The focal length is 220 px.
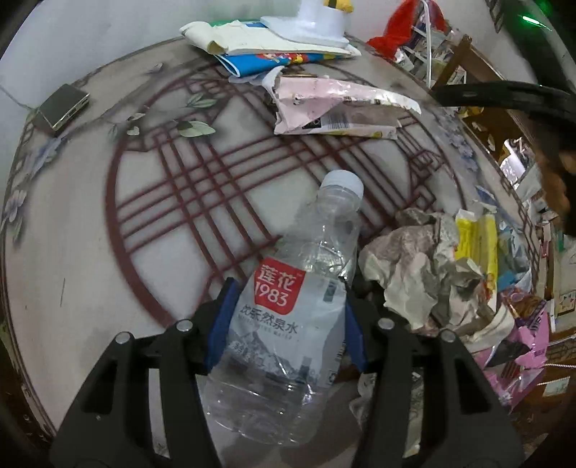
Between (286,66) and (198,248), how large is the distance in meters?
0.30

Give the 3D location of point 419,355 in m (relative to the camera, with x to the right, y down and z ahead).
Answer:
(0.050, 0.049, 0.061)

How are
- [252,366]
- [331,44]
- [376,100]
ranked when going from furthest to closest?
1. [331,44]
2. [376,100]
3. [252,366]

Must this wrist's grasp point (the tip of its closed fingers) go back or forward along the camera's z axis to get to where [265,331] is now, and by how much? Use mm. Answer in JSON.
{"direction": "back", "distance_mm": 37}

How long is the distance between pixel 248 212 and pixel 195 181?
53mm

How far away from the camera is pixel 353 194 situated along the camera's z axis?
0.15m

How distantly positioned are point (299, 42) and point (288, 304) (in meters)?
0.40

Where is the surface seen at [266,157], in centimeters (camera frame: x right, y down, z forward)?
(-1.8, -6.2, 19.2)

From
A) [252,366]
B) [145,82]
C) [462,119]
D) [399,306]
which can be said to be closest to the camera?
[252,366]

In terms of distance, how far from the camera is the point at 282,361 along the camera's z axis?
0.283ft

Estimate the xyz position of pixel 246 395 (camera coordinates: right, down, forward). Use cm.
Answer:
(-2.0, 8.2, 8.3)

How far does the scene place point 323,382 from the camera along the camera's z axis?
8.3 cm

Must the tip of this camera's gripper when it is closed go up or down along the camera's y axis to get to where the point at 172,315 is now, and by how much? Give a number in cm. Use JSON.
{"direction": "down", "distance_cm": 2.5}

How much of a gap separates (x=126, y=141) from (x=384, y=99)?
275 mm

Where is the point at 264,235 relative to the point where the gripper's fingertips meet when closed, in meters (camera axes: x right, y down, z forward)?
(-0.016, -0.028, 0.031)

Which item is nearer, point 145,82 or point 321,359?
point 321,359

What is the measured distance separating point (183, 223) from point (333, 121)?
16.7 centimetres

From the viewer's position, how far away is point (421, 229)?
0.417ft

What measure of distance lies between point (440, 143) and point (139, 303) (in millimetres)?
425

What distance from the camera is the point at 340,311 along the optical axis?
100 mm

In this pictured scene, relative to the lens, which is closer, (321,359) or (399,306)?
(321,359)

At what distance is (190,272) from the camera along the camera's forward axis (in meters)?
0.14

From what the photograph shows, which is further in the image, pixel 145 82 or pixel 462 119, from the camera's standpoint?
pixel 462 119

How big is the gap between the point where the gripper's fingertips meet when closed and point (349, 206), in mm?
65

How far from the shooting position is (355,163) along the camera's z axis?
0.21 m

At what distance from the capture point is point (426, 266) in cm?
11.4

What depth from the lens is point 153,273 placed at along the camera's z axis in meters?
0.13
